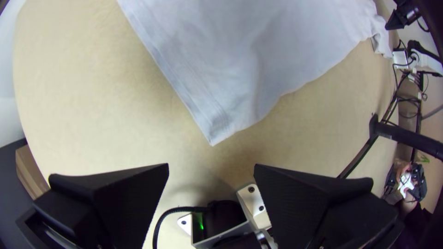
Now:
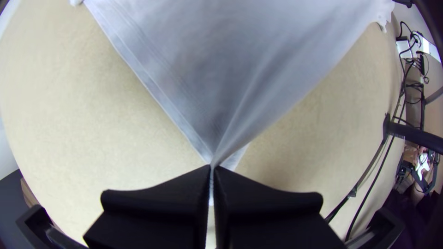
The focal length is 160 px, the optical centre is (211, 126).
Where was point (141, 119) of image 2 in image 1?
[142, 75]
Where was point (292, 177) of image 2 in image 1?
[268, 147]
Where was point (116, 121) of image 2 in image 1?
[122, 75]
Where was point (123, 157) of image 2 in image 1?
[121, 106]
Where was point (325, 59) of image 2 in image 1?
[304, 47]
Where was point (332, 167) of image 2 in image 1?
[311, 149]
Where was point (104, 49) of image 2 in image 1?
[122, 22]
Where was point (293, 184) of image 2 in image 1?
[269, 155]
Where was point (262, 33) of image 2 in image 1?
[246, 21]
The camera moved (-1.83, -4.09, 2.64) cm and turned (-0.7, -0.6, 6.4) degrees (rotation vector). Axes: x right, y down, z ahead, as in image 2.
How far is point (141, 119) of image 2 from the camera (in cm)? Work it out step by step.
Match in image 1: (142, 75)
Lens distortion: too large to triangulate
Estimated depth ≈ 12.4 cm
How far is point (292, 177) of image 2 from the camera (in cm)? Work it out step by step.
Match in image 1: (268, 147)
Lens distortion: too large to triangulate
Estimated depth ≈ 15.3 cm
